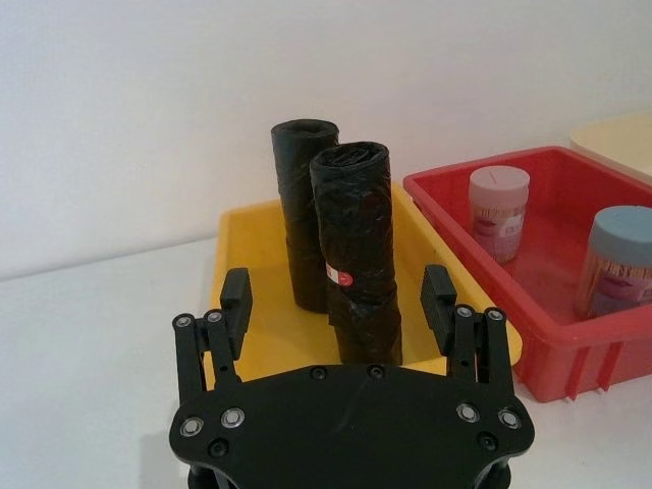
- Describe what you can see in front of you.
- Two black rolls that look like garbage bags stand upright in a yellow bin, just beyond my black gripper. To the right, a red bin holds two clear containers of thin sticks, one with a pink lid and one with a blue lid. Everything sits on a white surface against a pale wall.
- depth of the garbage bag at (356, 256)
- 0.244m
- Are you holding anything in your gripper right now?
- No, the gripper is open.
